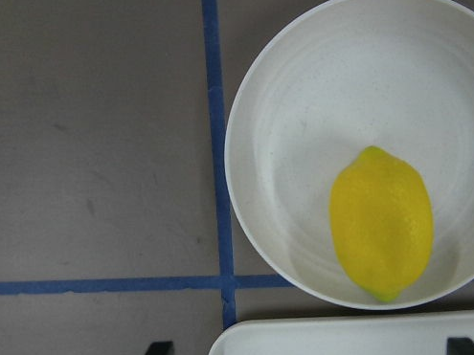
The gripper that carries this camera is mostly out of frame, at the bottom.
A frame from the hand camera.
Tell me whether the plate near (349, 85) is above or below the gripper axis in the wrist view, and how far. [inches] Up 4.4 inches
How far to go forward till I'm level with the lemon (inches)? 3.6 inches
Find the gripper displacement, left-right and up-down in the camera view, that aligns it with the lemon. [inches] Right 1.8 inches, up 1.2 inches
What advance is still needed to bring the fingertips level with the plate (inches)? 5.7 inches
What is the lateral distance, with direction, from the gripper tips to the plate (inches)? Right 1.5 inches
